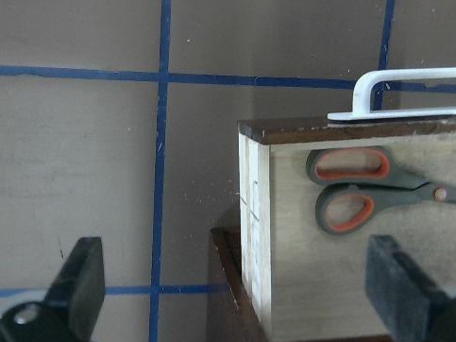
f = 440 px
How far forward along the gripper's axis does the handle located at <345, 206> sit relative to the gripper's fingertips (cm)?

Estimated 20.6cm.

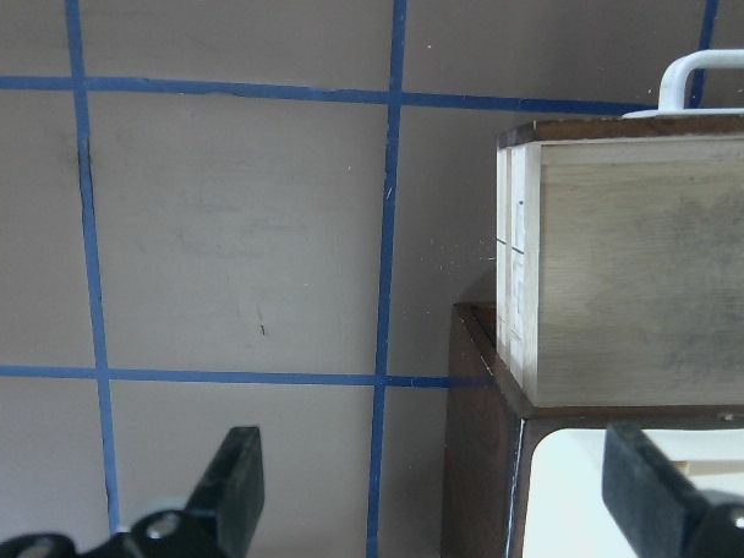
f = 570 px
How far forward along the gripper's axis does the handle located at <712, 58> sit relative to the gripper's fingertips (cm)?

Estimated 16.8cm.

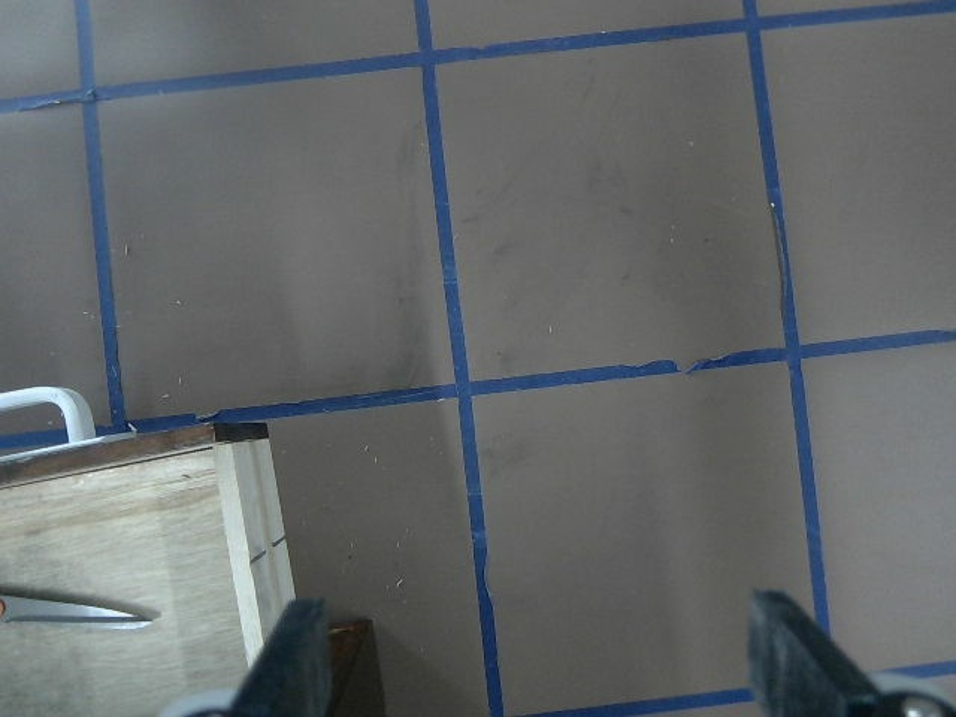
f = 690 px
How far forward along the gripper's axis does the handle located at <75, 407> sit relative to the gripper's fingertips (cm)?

Estimated 17.5cm.

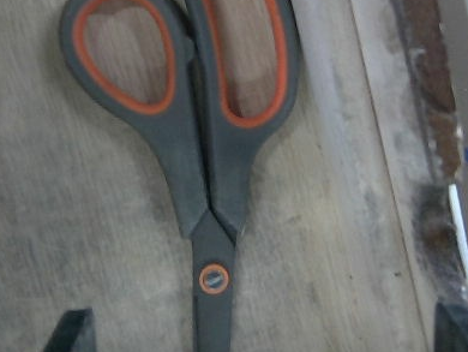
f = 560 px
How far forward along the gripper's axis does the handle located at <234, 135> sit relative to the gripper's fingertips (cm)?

Estimated 3.5cm.

